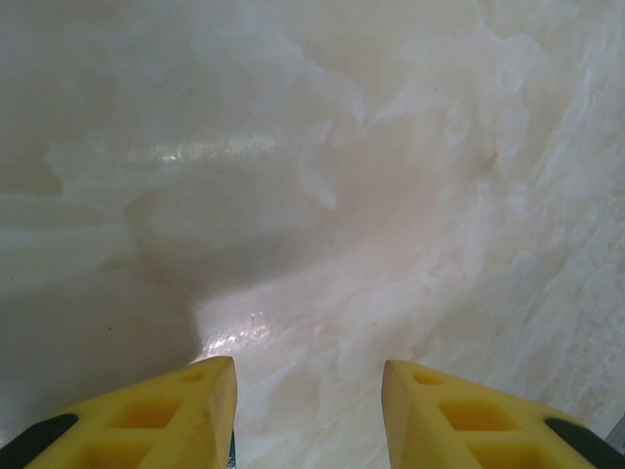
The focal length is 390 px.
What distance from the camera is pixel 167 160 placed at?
83 millimetres

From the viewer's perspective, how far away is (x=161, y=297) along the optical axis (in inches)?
3.54

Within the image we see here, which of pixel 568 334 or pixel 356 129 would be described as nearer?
pixel 356 129

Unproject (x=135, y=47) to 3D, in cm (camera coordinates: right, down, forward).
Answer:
(-3.3, -3.7, 7.4)

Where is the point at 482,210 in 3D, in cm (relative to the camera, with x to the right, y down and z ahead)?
(7.5, -1.2, 16.3)

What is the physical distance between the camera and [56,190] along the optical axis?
7.2cm

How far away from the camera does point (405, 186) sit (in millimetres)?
130

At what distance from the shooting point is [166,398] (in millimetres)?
72

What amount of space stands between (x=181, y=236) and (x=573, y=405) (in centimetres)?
38.1

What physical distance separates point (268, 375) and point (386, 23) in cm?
10.8

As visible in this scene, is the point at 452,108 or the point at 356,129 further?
the point at 452,108

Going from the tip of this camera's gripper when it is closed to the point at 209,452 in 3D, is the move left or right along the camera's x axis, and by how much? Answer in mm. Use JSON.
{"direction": "left", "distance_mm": 19}

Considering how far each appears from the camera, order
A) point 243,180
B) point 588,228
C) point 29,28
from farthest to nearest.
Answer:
point 588,228, point 243,180, point 29,28

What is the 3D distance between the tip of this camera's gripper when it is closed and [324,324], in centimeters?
3.1

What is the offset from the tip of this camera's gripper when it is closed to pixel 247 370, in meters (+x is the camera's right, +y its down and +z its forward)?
(-0.018, 0.004, 0.017)

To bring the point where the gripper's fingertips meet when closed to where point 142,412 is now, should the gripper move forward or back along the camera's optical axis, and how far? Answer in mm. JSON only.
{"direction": "back", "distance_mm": 21}

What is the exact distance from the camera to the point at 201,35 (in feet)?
0.264

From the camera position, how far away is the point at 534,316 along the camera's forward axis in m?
0.226

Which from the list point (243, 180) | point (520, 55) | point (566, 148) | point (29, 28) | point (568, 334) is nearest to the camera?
point (29, 28)

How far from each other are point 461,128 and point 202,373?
120mm

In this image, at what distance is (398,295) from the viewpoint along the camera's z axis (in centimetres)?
14.3

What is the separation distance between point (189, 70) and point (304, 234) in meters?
0.051

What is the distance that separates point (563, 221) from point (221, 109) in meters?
0.211

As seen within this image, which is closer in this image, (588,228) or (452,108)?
(452,108)

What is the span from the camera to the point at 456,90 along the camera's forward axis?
0.436 ft

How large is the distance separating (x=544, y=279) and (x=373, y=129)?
0.169 metres

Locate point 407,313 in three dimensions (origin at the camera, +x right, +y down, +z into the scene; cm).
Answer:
(4.0, 2.9, 14.9)
